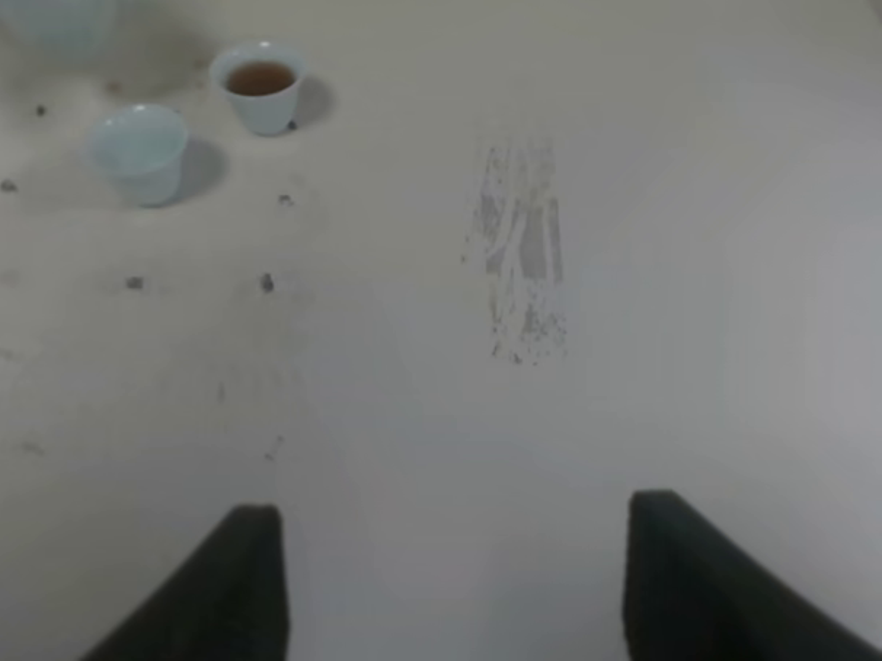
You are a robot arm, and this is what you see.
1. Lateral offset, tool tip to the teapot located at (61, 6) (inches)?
left 7.5 inches
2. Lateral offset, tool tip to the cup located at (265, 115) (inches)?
left 3.6 inches
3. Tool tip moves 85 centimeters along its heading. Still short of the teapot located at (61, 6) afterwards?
no
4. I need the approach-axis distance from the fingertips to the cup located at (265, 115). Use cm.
43.6 centimeters
